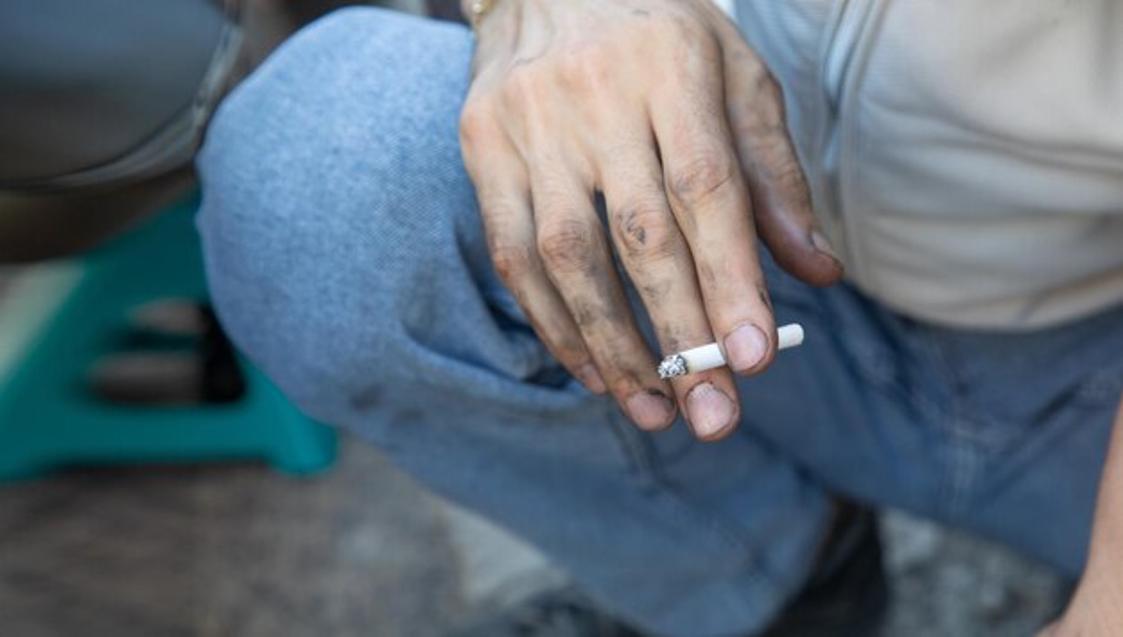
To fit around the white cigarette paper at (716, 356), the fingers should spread 0.007 m.
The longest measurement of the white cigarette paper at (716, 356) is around 0.046 m.
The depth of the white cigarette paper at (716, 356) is 0.602 m.
